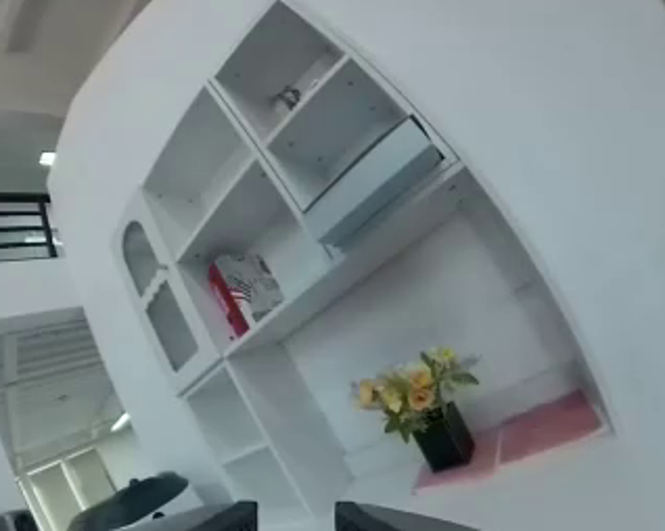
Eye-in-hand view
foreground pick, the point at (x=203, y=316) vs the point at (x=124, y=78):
The point at (x=203, y=316).
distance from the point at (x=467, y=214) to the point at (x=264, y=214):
55 cm.
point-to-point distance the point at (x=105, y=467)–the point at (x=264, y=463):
628 cm.
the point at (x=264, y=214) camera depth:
94 cm.
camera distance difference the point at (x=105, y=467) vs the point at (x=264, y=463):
348 cm.
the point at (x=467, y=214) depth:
75 cm.
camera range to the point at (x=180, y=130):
90 cm.
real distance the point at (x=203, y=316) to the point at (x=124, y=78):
160 cm.
